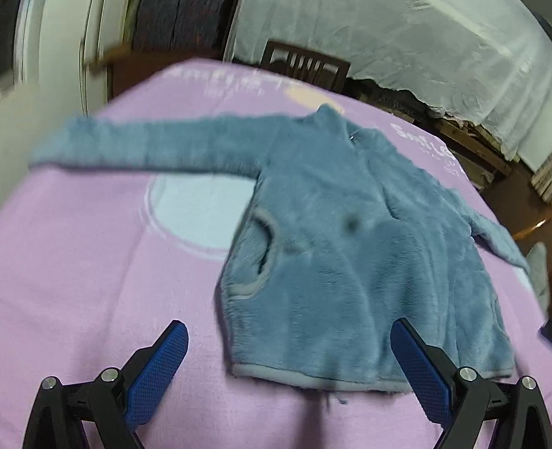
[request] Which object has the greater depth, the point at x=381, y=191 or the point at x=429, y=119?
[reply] The point at x=429, y=119
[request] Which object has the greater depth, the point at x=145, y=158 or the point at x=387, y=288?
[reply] The point at x=145, y=158
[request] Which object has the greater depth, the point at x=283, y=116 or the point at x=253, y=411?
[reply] The point at x=283, y=116
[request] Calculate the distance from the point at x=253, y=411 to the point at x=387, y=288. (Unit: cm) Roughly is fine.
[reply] 14 cm
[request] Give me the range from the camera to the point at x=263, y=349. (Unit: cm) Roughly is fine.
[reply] 12 cm
